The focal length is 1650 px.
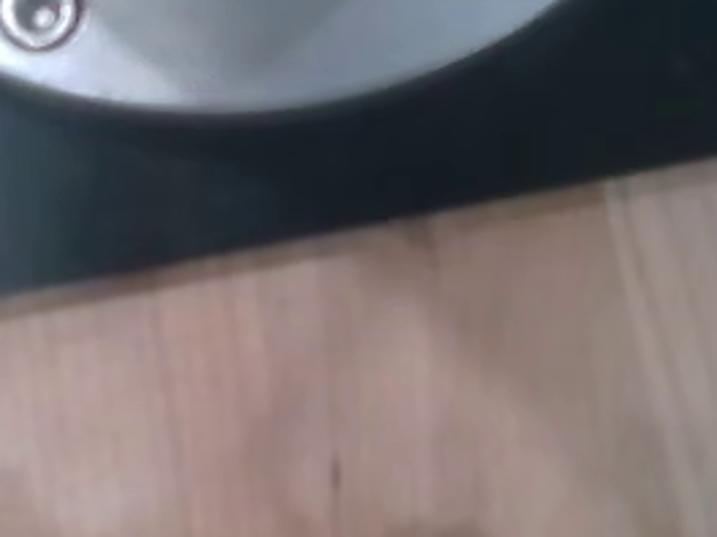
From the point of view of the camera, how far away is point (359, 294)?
182 millimetres

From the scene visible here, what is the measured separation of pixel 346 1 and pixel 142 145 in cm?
2.8

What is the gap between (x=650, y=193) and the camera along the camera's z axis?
7.22 inches

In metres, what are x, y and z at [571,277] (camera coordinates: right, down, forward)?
(0.023, 0.001, 0.182)

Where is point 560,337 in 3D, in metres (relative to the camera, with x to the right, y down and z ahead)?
(0.022, 0.008, 0.182)

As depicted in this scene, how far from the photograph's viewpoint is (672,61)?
17.9 cm

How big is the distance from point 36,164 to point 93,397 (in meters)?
0.03

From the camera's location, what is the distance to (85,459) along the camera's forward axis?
17.9 cm

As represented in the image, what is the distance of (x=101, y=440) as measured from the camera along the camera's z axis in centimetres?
17.9

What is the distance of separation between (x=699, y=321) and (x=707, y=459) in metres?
0.01

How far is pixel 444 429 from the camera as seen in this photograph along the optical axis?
7.11 inches

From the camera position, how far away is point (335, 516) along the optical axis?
18.0cm

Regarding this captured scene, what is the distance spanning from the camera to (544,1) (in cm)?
16.9

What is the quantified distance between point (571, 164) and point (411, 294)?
2.2cm

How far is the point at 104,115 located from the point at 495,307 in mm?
47

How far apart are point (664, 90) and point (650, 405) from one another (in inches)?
1.34

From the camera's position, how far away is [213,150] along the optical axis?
17.7cm

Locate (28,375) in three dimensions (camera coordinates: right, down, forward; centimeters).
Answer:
(-3.6, 1.2, 18.0)
